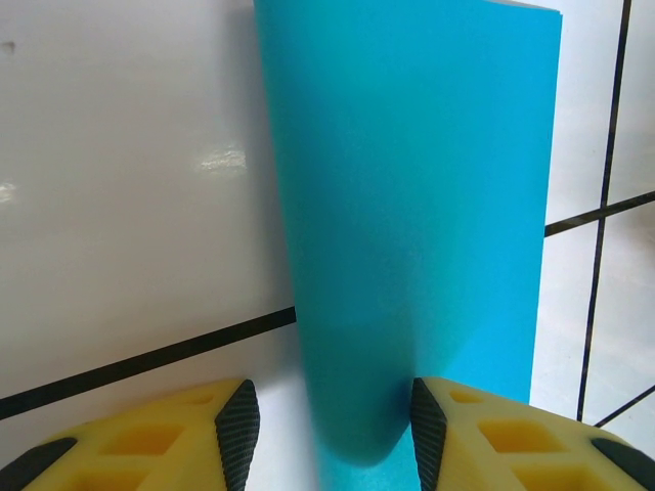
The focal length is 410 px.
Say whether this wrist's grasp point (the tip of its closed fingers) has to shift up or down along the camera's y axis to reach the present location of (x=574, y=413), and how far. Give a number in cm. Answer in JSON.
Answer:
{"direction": "down", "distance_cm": 3.4}

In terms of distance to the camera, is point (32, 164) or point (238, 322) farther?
point (238, 322)

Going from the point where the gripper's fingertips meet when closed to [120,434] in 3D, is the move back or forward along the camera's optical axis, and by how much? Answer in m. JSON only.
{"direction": "back", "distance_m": 0.028}

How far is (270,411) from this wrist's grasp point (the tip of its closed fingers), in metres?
0.016

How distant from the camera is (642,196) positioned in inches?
5.83

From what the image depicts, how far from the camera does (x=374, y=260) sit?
0.295 ft

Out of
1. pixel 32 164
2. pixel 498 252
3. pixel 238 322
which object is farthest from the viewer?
pixel 498 252

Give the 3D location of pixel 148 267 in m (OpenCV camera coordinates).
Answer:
(-0.033, 0.004, 0.076)

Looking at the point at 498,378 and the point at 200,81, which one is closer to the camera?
the point at 200,81

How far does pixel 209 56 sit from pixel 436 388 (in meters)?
0.077

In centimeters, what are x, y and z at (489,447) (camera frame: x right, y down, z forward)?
(2.5, 3.0, 6.1)

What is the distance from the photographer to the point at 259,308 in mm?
89

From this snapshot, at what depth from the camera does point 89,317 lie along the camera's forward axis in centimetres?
7.3

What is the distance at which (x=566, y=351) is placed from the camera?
0.493 ft

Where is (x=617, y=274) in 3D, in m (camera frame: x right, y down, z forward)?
(0.112, 0.010, 0.154)

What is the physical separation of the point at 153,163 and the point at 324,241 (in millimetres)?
36

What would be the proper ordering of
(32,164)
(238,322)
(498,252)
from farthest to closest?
(498,252), (238,322), (32,164)

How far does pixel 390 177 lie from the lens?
3.46 inches

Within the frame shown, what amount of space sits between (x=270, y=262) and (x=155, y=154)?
0.031 metres

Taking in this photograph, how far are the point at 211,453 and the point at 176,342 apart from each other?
2.4 cm

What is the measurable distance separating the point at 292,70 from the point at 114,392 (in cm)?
7.1

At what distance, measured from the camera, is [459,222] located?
0.103m

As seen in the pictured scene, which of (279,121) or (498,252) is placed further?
(498,252)

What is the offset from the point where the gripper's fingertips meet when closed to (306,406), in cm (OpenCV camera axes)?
(-0.6, 0.6, 0.7)

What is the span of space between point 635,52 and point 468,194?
8.1 cm

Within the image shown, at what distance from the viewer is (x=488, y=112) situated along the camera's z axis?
100 mm

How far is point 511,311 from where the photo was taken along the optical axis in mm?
124
